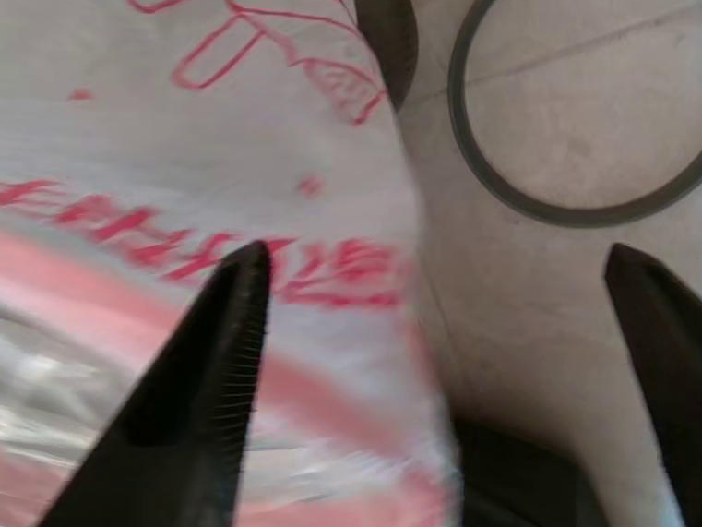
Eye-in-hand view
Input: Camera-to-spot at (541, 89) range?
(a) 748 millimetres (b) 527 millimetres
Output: b
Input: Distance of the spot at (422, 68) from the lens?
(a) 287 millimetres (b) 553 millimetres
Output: b
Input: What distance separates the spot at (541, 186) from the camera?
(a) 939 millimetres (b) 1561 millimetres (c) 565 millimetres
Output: c
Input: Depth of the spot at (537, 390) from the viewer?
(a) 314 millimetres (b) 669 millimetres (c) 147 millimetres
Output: b
